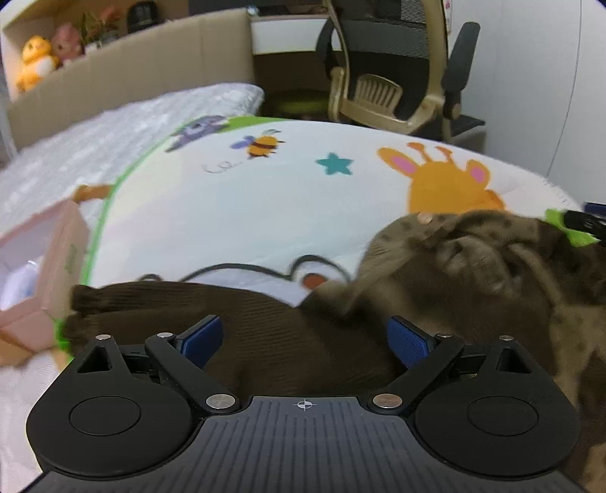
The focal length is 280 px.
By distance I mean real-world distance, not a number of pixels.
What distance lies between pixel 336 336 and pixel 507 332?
11.8 cm

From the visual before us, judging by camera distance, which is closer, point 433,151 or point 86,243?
point 86,243

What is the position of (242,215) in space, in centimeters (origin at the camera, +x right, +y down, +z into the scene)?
(-6.2, -3.5, 27.8)

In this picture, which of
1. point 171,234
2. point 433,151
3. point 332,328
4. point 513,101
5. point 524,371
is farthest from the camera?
point 513,101

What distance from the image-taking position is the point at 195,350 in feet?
0.360

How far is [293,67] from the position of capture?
1.222m

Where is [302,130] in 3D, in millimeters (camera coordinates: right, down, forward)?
(-3, -173, 383)

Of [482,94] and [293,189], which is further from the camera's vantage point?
[482,94]

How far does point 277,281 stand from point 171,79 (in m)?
1.114

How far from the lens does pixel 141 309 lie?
190 mm

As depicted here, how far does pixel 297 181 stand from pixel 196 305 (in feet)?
0.580

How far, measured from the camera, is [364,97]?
0.838 metres

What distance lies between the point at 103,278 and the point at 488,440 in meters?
0.314

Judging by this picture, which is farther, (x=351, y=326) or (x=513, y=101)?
(x=513, y=101)

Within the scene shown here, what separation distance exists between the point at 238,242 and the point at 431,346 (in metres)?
0.199

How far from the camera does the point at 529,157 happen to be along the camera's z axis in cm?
69.0

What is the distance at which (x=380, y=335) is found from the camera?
0.540ft

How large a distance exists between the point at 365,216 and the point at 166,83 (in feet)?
3.610

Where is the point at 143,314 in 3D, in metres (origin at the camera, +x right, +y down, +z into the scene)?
(-0.120, 0.047, 0.184)

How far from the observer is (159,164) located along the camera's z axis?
0.372 m

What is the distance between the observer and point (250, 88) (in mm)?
885

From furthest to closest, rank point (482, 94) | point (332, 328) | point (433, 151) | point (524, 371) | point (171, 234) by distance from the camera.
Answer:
1. point (482, 94)
2. point (433, 151)
3. point (171, 234)
4. point (332, 328)
5. point (524, 371)

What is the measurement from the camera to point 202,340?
117 mm
